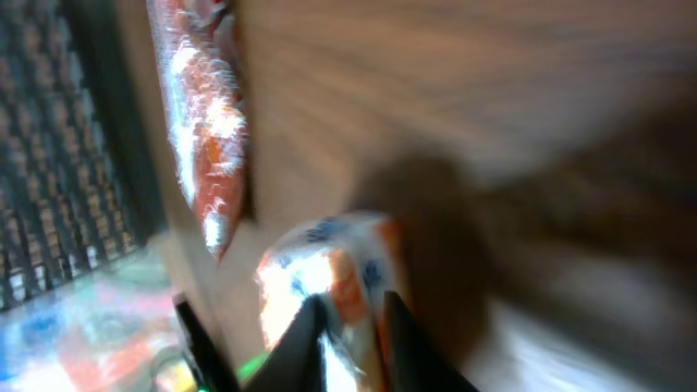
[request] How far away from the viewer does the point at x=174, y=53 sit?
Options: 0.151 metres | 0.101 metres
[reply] 0.151 metres
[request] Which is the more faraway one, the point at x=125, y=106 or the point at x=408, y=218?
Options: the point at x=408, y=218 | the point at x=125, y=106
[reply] the point at x=125, y=106
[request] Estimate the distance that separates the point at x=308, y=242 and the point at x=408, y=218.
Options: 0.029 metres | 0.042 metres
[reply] 0.029 metres
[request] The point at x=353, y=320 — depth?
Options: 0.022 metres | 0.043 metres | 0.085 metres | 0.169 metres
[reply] 0.085 metres
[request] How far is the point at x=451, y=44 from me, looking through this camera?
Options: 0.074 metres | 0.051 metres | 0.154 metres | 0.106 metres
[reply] 0.074 metres
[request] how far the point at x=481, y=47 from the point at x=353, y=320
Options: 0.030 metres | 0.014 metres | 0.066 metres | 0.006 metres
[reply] 0.066 metres
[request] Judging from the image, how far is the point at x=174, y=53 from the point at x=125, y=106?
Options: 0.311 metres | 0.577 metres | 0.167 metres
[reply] 0.311 metres
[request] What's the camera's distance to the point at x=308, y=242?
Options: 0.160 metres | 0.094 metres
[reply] 0.094 metres
